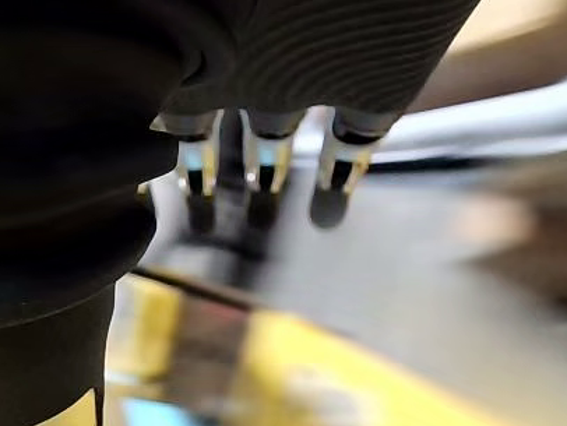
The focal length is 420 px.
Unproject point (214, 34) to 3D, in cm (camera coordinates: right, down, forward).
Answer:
(-1.0, -2.7, 6.6)

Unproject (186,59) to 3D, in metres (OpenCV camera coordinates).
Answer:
(-0.015, -0.024, 0.067)

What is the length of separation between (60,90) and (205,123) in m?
0.072

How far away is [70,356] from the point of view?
70mm

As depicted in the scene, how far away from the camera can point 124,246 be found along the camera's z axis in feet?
0.217

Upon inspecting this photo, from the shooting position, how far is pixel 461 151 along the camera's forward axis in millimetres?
304

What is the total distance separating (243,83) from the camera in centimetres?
8.8

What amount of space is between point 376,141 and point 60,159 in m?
0.092

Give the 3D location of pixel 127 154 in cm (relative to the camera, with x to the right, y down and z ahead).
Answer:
(-2.2, -0.8, 6.0)

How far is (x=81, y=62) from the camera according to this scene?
4.8 cm

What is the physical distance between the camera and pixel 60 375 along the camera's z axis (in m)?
0.069

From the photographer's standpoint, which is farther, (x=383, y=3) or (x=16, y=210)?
(x=383, y=3)

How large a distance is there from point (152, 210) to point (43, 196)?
2.8 centimetres

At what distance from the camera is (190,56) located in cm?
6.8

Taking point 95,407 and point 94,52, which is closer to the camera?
point 94,52

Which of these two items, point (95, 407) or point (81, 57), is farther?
point (95, 407)

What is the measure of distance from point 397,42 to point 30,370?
0.085 metres

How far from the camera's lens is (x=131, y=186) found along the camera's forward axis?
66 mm

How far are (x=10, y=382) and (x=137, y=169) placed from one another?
43 millimetres

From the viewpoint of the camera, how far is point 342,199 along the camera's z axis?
0.154 meters

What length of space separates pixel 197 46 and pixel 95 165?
2.5 centimetres
